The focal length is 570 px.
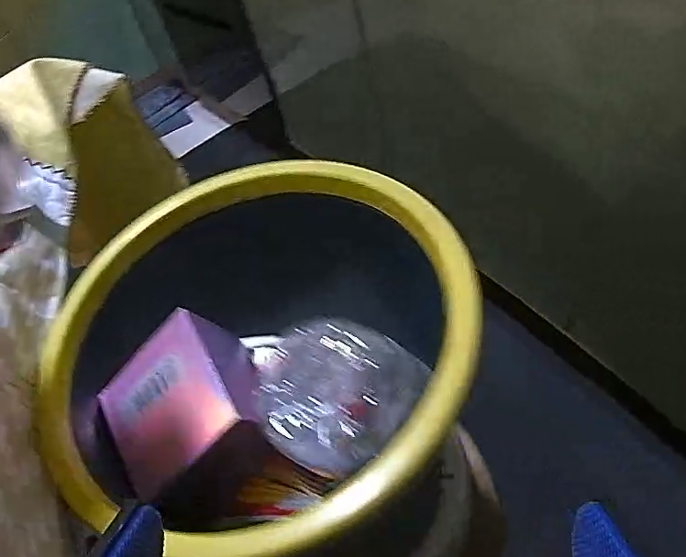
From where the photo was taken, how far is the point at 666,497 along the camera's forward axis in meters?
0.733

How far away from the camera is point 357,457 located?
0.216 meters

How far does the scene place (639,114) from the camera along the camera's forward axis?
49.8 centimetres

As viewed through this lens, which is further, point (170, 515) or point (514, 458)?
point (514, 458)

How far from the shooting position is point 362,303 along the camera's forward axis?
340 mm

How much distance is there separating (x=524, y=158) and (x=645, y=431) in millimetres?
491

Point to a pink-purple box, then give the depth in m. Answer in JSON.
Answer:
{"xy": [172, 397], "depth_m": 0.273}

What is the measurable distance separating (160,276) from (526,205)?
0.568 meters

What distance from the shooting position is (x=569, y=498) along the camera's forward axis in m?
0.778

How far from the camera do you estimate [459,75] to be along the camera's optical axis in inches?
27.79

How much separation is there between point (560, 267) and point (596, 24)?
39.9 centimetres

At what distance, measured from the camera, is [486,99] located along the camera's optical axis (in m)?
0.693

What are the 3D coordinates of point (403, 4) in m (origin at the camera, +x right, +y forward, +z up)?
(0.077, 0.695, 0.372)

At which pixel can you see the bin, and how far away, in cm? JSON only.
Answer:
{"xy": [276, 542], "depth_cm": 19.2}

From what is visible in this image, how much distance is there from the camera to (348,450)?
0.711 feet

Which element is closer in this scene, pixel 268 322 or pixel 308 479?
pixel 308 479

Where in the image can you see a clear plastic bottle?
(327, 387)

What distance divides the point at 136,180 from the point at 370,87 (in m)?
0.471

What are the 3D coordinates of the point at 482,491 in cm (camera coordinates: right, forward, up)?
(12.9, 48.2, -19.4)

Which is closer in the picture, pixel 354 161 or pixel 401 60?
pixel 401 60
